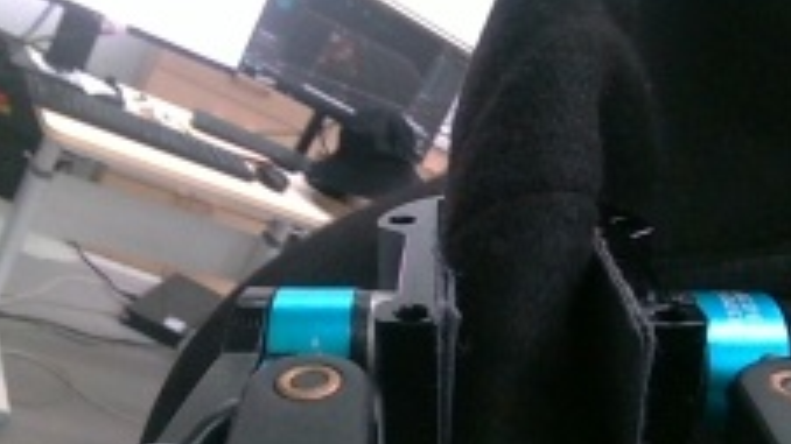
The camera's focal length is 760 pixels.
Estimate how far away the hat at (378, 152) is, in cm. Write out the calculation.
Physical span: about 21.2 cm
Edges: (344, 197), (404, 119)
Apparent span = sqrt((404 - 344)^2 + (197 - 119)^2) = 98 px
Depth = focal length * physical span / apparent span = 760 * 21.2 / 98 = 164.4 cm
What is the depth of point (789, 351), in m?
0.078
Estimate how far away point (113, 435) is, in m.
1.671
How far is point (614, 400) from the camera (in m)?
0.085
